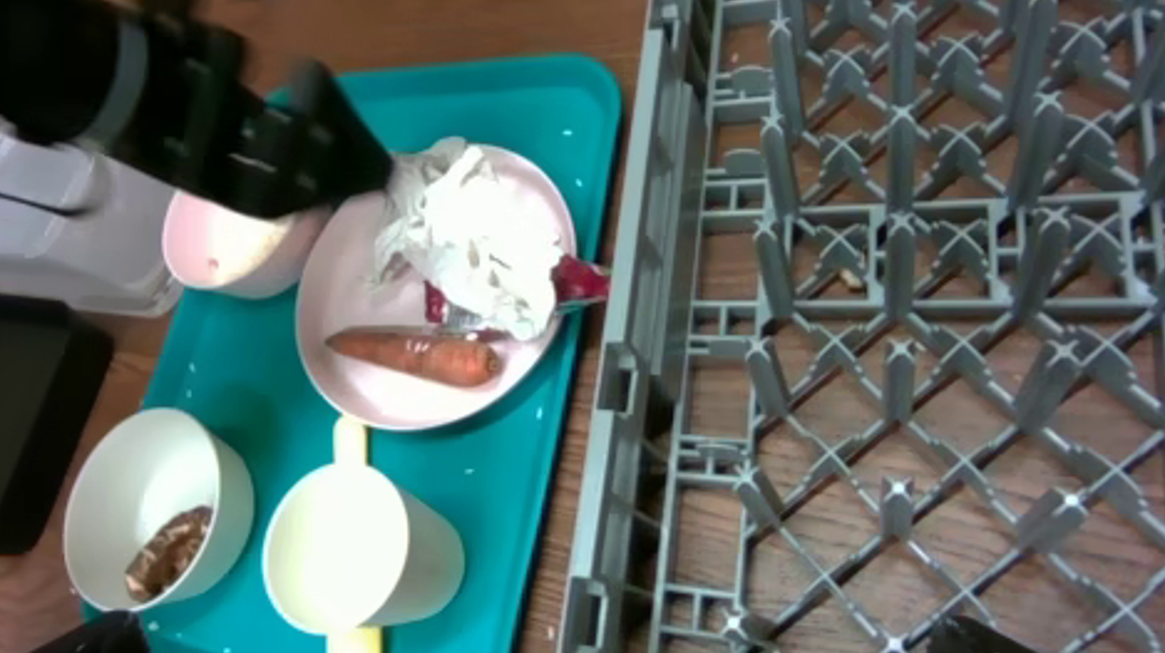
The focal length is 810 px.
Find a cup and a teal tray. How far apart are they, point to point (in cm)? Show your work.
Cup: pixel (361, 562), depth ≈ 37.1 cm
Teal tray: pixel (532, 105), depth ≈ 52.2 cm
Difference across the image ≈ 27.0 cm
Depth difference = 52.2 - 37.1 = 15.1 cm
Straight-line distance = √(difference across the image² + depth difference²) = √(27.0² + 15.1²) = 30.9 cm
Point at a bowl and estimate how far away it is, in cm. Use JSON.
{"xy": [157, 472], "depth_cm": 51.0}
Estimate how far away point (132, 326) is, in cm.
60.0
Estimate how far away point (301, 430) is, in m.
0.503
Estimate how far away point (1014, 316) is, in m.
0.354
